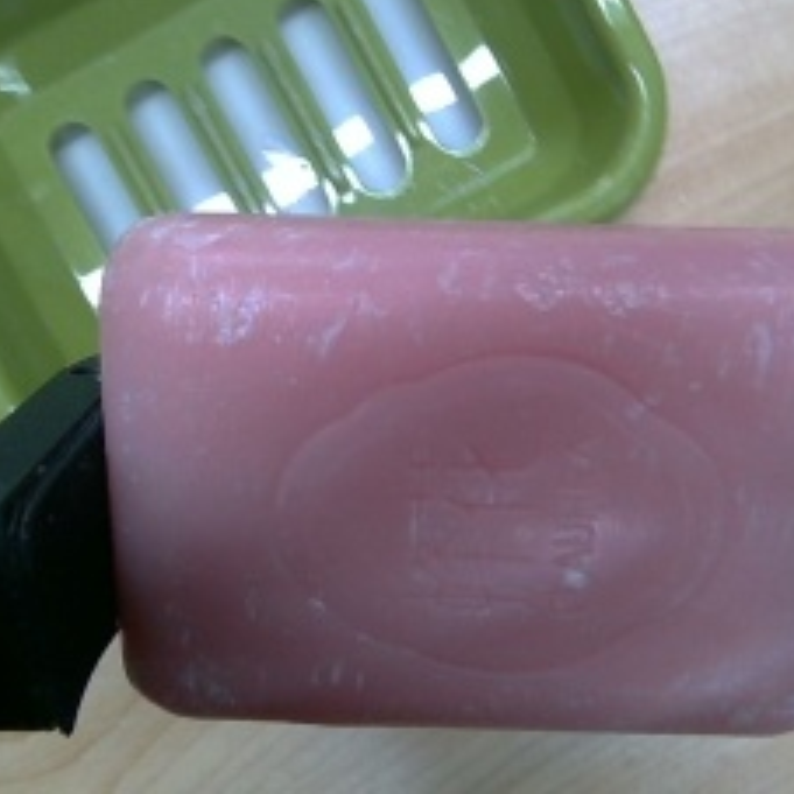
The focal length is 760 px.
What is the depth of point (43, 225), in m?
0.150
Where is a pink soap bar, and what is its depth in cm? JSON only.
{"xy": [501, 449], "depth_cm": 7.0}
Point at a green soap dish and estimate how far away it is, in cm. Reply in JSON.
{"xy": [64, 96], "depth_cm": 14.9}
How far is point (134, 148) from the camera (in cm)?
15.1
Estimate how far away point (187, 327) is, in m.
0.068
